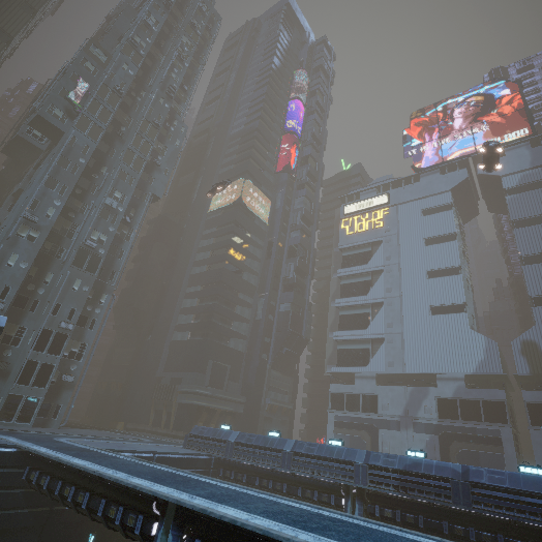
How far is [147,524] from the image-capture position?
12.7m

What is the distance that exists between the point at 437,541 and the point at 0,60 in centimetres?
6552

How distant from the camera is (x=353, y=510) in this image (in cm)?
2294

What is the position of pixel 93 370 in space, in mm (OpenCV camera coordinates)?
(-33955, 19020, 66975)

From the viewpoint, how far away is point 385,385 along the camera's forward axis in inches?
2016

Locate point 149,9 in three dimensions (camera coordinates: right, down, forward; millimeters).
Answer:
(-18511, -40126, 49979)

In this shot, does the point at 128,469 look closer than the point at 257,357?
Yes

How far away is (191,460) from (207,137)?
215 feet

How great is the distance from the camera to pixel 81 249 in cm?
3765

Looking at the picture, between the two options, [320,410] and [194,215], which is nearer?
[194,215]

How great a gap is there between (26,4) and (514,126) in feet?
239

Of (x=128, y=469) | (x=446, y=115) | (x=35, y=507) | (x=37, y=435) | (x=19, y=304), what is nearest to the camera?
(x=128, y=469)

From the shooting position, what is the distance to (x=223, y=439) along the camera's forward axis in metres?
30.3

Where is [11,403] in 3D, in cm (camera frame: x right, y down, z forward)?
(-2283, 1166, 3135)

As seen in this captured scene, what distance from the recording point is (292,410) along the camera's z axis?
196ft

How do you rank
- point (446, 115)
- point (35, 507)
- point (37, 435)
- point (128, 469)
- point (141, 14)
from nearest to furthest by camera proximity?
point (128, 469) < point (35, 507) < point (37, 435) < point (141, 14) < point (446, 115)

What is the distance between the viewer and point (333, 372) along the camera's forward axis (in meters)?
53.9

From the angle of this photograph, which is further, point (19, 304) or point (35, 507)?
point (19, 304)

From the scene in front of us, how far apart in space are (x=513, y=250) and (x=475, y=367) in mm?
42198

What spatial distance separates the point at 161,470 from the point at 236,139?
6880 cm

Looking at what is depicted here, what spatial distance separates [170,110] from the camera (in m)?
52.3

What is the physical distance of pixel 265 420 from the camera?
5344cm

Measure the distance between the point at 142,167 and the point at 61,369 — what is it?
1034 inches
